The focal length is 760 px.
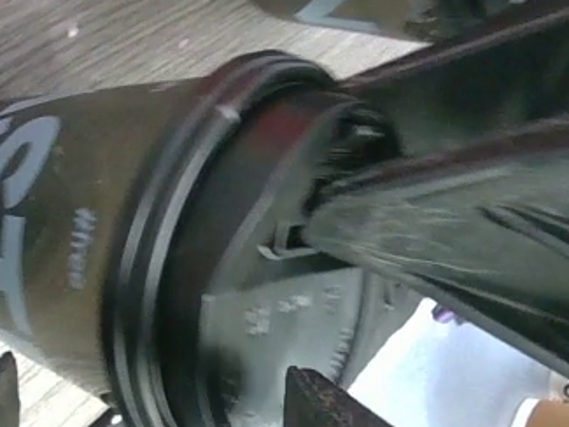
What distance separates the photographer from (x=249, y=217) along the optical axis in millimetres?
133

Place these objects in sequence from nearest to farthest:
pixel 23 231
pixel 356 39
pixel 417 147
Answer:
pixel 23 231, pixel 417 147, pixel 356 39

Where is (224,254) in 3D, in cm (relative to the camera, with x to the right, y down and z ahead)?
(-1.1, 0.7, 13.1)

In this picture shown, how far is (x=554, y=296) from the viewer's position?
169 millimetres

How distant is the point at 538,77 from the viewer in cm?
18.8

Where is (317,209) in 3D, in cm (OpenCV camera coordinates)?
(0.6, -0.1, 15.3)

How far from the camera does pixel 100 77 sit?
237mm

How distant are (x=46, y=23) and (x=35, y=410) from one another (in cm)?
12.3

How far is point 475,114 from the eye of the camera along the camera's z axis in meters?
0.193

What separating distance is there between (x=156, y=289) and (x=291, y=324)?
0.113 feet

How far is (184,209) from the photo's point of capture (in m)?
0.134

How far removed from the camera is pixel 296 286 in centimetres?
15.5

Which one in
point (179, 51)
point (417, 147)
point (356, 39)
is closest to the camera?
point (417, 147)

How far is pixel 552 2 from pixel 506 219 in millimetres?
58

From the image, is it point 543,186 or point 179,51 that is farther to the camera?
point 179,51

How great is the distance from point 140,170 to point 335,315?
0.200ft

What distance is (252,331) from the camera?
14.4 cm

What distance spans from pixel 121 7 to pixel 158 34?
19 mm

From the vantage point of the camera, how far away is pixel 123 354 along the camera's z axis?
134 mm

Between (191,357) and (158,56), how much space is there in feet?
0.492

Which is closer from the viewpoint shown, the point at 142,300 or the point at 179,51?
the point at 142,300

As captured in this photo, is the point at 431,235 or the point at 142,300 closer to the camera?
the point at 142,300

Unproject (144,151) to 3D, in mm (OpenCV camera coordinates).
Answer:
(-26, -11, 136)
